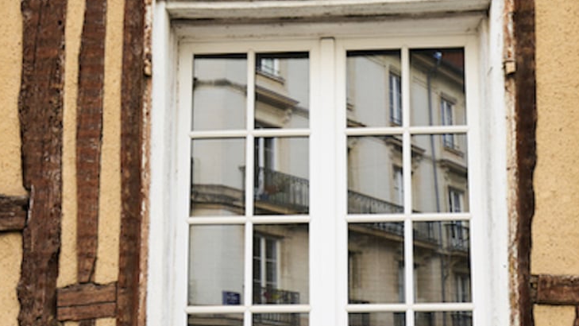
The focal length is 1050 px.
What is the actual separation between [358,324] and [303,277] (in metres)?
0.25

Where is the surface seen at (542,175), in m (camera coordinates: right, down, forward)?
(0.83, 0.04, 3.44)

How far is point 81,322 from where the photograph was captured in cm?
344

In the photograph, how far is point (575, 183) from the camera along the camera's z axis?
3.43m

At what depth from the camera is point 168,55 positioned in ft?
12.2

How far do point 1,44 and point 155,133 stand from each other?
0.64 m

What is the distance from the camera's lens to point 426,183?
3653 millimetres

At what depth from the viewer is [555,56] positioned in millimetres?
3525

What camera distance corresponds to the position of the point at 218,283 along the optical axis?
12.0 ft

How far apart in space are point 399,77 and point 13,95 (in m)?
1.35

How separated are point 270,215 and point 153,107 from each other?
0.55 m

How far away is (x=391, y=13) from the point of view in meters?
3.68

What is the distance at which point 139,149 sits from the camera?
3538 millimetres

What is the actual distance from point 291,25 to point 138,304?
1126 mm

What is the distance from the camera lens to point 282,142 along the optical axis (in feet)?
12.2

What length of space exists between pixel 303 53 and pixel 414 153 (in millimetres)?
546

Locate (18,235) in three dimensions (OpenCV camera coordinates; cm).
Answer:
(-91, 24, 352)

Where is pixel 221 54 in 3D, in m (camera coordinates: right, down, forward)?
(-0.25, -0.39, 3.82)
